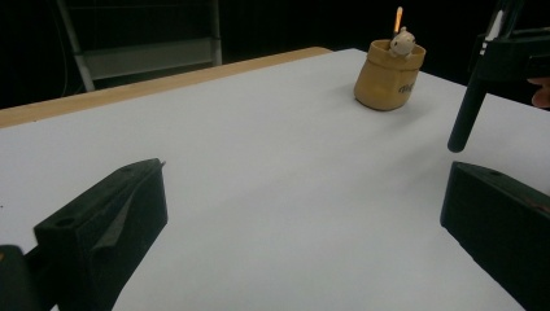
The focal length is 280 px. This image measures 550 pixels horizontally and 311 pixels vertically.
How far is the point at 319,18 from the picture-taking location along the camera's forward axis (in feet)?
4.293

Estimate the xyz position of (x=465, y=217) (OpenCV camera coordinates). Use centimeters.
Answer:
(5.1, 1.6, 7.6)

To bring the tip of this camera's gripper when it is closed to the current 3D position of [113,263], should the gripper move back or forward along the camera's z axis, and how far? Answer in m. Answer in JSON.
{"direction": "back", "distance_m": 0.050}

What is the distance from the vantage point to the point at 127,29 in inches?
59.03

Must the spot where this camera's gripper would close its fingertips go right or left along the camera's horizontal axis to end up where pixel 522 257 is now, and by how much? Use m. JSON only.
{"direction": "right", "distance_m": 0.045}

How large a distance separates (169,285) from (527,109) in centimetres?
54.7

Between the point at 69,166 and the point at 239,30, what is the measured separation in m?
1.891

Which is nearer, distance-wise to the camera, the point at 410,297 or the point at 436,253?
the point at 410,297

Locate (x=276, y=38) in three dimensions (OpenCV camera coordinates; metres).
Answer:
(0.009, -0.850, 2.023)

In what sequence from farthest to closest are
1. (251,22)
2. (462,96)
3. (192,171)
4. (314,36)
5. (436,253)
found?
1. (251,22)
2. (314,36)
3. (462,96)
4. (192,171)
5. (436,253)

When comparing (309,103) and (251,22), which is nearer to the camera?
(309,103)

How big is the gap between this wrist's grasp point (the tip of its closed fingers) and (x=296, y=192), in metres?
0.144

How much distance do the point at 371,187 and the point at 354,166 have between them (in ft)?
0.105

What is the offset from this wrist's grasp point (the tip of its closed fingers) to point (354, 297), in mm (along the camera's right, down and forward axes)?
(41, 84, 67)

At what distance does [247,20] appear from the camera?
1936 mm

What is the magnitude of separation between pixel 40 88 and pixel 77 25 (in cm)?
40.5

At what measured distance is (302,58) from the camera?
0.563 m

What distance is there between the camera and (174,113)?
35.5 centimetres

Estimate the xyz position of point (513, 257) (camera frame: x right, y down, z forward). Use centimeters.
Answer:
(5.4, 2.3, 6.4)

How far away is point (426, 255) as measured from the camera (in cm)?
21.0

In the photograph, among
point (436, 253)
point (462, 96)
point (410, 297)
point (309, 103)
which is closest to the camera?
point (410, 297)

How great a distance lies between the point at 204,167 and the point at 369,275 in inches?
6.76

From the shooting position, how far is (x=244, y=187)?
25.6 centimetres

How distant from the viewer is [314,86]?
45.7cm

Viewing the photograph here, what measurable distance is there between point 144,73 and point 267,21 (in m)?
0.923

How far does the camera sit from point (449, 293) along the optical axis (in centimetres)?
18.7
